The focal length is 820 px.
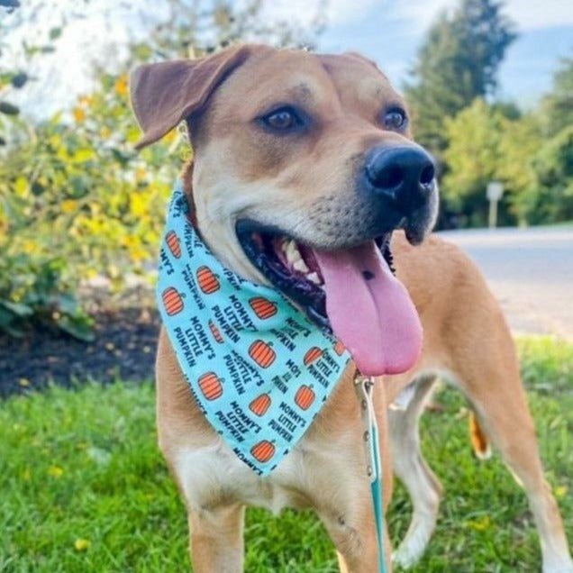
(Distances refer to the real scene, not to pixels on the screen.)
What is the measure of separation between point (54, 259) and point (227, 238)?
456cm

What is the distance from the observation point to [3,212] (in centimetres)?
621

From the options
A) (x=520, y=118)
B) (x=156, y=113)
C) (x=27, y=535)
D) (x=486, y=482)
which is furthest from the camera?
(x=520, y=118)

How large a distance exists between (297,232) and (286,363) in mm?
579

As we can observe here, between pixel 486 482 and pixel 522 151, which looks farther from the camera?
pixel 522 151

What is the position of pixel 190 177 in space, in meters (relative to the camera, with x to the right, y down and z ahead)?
(-0.33, -0.38, 2.84)

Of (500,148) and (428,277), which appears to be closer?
(428,277)

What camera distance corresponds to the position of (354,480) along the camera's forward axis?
2.70 meters

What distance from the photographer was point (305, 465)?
273 cm

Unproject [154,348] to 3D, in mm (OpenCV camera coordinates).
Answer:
(-1117, 522, 6953)

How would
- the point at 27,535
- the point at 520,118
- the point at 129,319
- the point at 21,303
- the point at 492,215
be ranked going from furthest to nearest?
the point at 520,118
the point at 492,215
the point at 129,319
the point at 21,303
the point at 27,535

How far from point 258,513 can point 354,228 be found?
6.74ft

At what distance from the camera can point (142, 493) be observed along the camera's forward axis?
3.98m

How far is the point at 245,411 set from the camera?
273 cm

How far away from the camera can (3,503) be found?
12.5 feet

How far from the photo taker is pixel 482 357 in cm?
365

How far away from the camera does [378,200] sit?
224 cm

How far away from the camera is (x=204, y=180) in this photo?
267cm

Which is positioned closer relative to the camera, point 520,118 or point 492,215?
point 492,215

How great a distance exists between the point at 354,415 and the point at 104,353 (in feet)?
14.1

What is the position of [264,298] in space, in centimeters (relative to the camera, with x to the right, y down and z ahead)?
(-7, 4, 268)

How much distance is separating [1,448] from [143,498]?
1.02 m

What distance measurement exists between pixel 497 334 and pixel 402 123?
1276mm
